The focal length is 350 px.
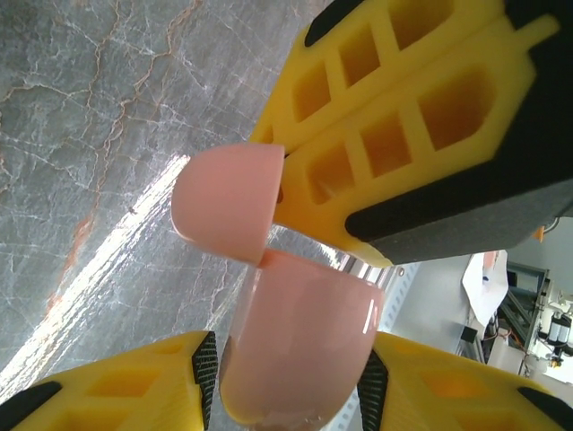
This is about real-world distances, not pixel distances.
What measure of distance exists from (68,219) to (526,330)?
3.617 m

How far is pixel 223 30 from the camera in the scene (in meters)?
0.176

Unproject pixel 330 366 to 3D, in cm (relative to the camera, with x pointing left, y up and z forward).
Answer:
(-0.8, -2.8, 6.5)

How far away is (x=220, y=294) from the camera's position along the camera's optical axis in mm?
208

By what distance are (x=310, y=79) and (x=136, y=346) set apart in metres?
0.156

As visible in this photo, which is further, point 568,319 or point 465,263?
point 568,319

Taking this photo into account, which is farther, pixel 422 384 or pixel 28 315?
pixel 28 315

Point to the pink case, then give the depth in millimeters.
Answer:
(303, 341), 64 millimeters

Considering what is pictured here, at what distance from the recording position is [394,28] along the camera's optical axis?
2.47 inches

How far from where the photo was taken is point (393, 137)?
6.2 centimetres

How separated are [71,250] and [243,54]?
128mm

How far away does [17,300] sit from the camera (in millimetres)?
130

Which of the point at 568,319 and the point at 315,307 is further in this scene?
the point at 568,319

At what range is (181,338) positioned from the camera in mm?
83

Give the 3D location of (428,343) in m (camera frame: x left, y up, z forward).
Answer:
(-0.227, -0.205, 0.564)

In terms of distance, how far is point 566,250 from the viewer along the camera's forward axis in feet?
8.473

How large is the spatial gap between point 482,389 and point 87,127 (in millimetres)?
152

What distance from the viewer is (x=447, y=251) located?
2.97 inches
